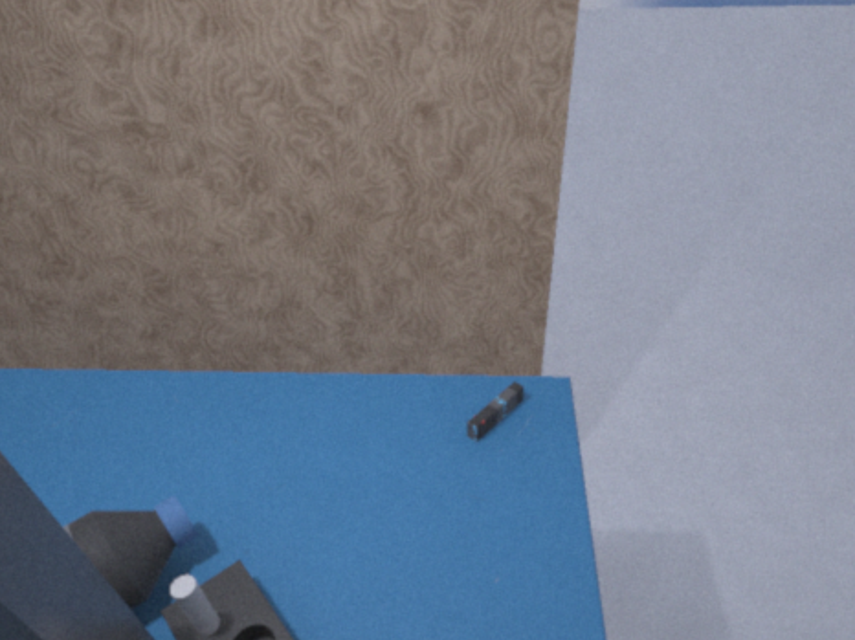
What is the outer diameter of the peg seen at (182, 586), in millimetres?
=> 12
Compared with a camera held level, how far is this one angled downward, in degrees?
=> 38
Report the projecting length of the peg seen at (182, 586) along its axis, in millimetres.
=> 43
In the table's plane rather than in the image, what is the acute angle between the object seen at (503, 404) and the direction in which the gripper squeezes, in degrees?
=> 48
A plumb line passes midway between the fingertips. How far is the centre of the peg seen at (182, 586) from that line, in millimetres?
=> 180
